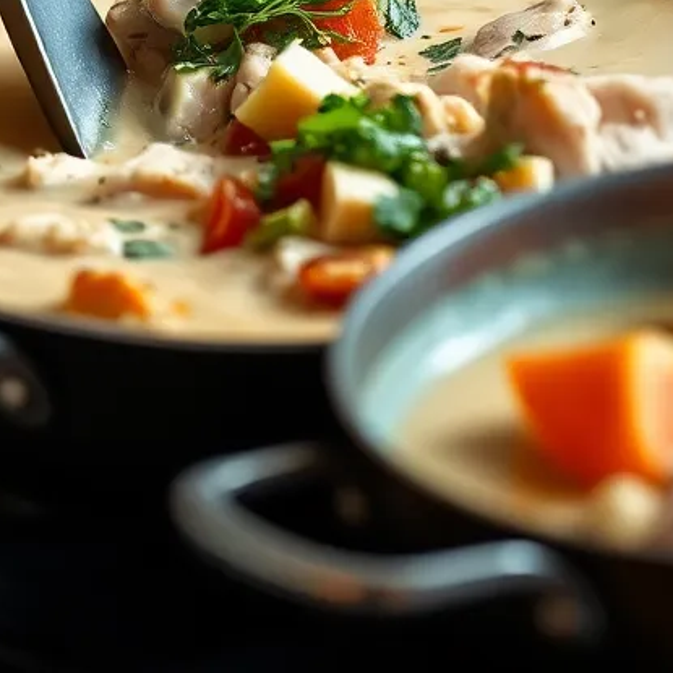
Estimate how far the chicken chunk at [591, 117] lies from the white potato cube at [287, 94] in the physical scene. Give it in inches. 2.9
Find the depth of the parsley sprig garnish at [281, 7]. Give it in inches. 34.9
